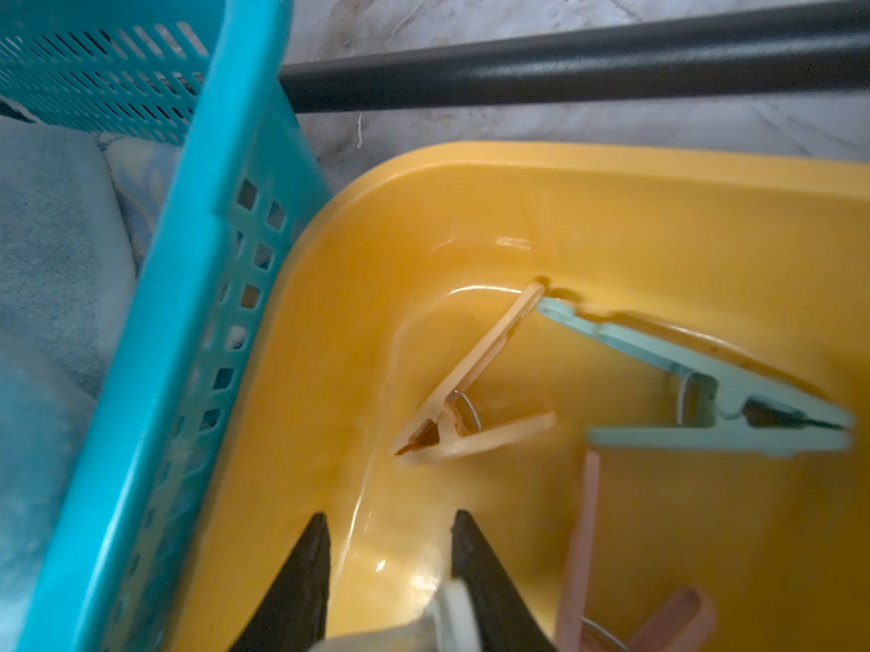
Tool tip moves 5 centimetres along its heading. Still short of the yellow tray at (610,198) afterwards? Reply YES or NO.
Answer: NO
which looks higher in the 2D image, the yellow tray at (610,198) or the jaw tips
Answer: the yellow tray at (610,198)
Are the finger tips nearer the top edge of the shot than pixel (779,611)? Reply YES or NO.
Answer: YES
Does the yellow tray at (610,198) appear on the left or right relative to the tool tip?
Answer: right
